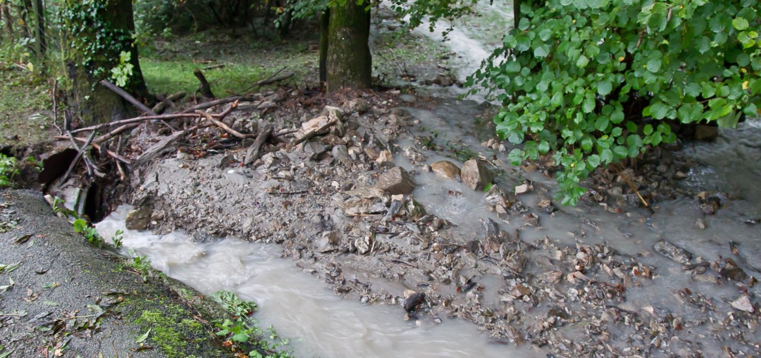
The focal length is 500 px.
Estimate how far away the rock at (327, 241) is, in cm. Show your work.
Endpoints: (314, 242), (339, 242)
True span ≈ 22.1 cm
Span in the image = 339 - 314 = 25 px
Distance from the camera = focal length × true span / span in the image = 500 × 22.1 / 25 = 442.0 cm
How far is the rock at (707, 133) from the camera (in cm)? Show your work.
Endpoints: (694, 133), (718, 133)
True span ≈ 30.4 cm
Span in the image = 718 - 694 = 24 px
Distance from the camera = focal length × true span / span in the image = 500 × 30.4 / 24 = 633.3 cm
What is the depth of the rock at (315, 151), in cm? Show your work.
Endpoints: (304, 150), (327, 150)
True span ≈ 24.3 cm
Span in the image = 327 - 304 = 23 px
Distance from the camera = focal length × true span / span in the image = 500 × 24.3 / 23 = 528.3 cm
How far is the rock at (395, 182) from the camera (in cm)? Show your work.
Endpoints: (376, 184), (415, 184)
True span ≈ 37.5 cm
Span in the image = 415 - 376 = 39 px
Distance from the camera = focal length × true span / span in the image = 500 × 37.5 / 39 = 480.8 cm
